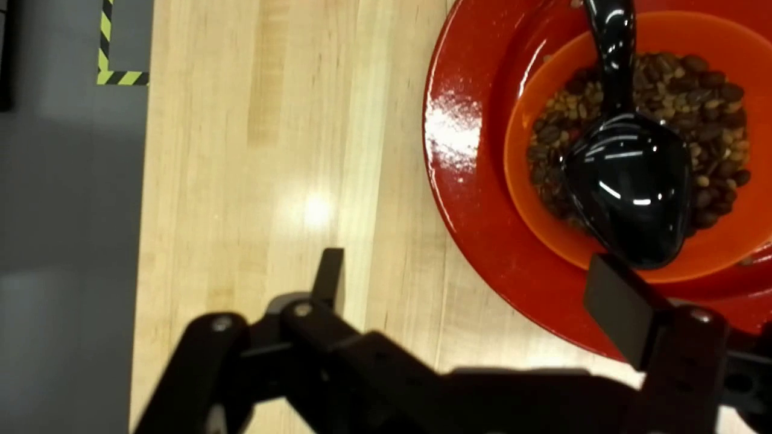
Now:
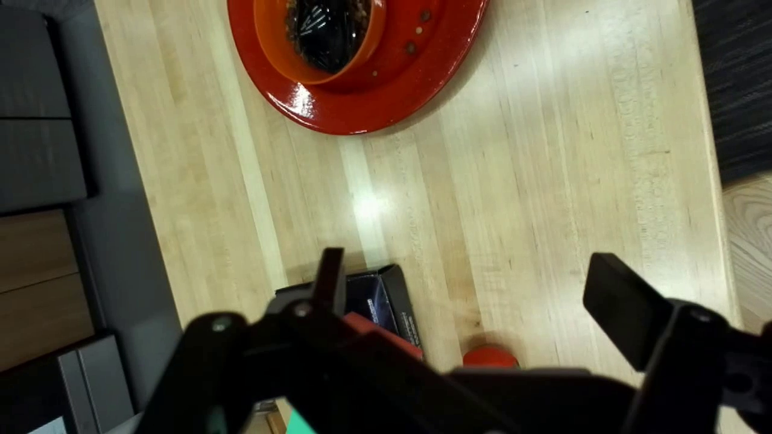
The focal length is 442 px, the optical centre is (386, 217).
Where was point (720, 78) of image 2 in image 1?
hidden
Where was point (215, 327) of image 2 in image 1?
on the gripper
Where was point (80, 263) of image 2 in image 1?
out of view
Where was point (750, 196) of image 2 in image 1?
hidden
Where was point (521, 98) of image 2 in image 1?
out of view
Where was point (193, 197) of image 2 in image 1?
[229, 278]
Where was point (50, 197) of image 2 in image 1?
out of view
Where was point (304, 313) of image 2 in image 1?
on the gripper
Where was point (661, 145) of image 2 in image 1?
out of view
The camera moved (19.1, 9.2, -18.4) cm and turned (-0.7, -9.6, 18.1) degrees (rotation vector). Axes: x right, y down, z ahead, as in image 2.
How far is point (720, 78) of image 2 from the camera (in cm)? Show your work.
Match in image 1: hidden, so can't triangulate
Depth ≈ 104.6 cm
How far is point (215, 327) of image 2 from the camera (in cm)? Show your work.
Match in image 1: it moves with the camera, so can't triangulate
Depth ≈ 10.2 cm
